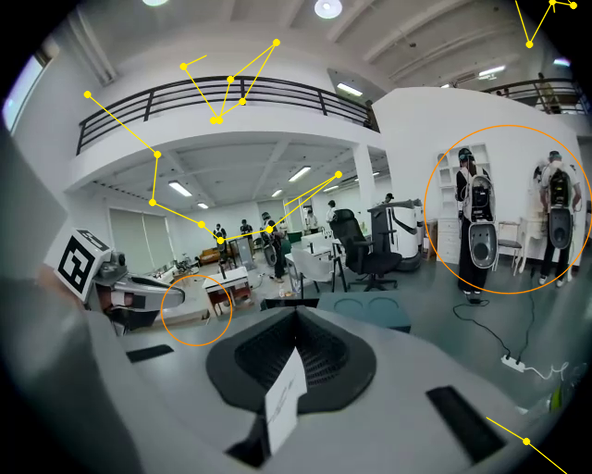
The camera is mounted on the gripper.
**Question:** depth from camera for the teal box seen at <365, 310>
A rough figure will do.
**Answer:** 0.3 m

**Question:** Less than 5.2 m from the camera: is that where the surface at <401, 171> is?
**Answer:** yes

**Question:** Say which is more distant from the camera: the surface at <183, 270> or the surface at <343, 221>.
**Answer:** the surface at <183, 270>

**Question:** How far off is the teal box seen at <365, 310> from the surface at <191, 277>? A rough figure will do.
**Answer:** 5.7 m

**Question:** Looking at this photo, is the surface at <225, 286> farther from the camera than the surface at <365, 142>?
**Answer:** no

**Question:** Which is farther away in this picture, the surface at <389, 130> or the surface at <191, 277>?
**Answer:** the surface at <191, 277>

